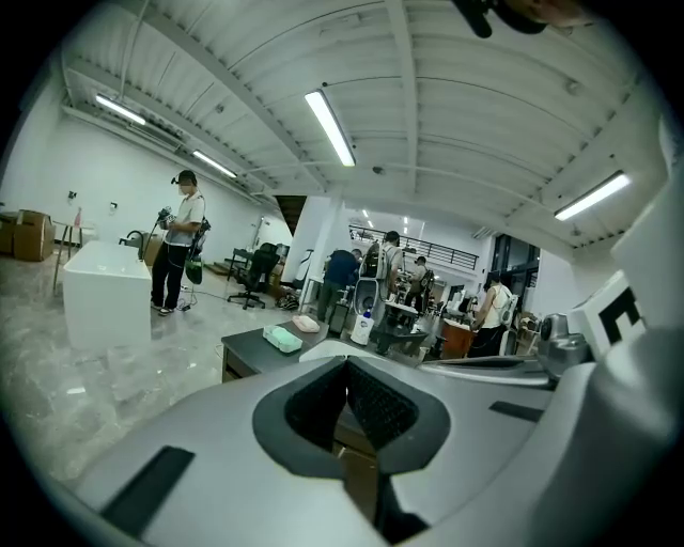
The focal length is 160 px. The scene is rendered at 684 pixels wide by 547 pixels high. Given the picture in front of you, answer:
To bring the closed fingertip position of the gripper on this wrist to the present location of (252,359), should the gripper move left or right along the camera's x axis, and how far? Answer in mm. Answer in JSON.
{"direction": "left", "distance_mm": 240}

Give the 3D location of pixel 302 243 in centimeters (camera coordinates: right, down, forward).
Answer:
(-101.6, -81.7, 375.5)

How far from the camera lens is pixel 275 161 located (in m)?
2.849

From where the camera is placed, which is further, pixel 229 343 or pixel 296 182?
pixel 296 182

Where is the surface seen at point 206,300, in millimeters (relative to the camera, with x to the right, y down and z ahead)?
(-2157, 369, 2051)

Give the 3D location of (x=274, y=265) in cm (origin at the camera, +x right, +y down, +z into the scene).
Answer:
(-123.0, -20.1, 265.2)

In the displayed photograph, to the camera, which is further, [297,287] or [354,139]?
[297,287]

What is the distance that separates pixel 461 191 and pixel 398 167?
1145mm

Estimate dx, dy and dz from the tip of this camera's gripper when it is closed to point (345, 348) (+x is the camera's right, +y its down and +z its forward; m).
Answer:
(-0.007, 0.234, 0.503)

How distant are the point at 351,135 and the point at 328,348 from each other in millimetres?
2559

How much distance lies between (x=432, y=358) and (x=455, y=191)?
9.472 ft

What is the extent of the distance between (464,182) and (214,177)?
220.84 inches

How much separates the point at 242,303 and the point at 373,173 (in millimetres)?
3273

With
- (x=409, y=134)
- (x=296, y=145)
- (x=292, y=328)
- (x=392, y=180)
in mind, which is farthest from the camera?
(x=392, y=180)

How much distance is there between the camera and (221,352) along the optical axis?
120.8cm

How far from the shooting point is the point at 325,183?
10.652 feet

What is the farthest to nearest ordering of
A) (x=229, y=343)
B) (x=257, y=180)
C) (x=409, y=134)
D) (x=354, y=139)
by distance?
(x=257, y=180) > (x=354, y=139) > (x=409, y=134) > (x=229, y=343)

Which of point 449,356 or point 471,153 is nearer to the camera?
point 471,153

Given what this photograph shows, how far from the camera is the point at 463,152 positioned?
1431mm

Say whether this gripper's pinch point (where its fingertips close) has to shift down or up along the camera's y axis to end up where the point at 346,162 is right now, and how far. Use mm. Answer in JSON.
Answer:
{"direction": "up", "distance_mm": 1687}

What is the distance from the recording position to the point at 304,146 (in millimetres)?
2259

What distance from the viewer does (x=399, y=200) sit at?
278.3 cm

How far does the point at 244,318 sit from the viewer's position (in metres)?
2.031

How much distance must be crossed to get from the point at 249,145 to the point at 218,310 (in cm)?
307.8

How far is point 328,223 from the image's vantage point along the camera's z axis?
3.206m

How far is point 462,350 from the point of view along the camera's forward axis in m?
2.077

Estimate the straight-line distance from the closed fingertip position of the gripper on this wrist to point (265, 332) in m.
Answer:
0.450
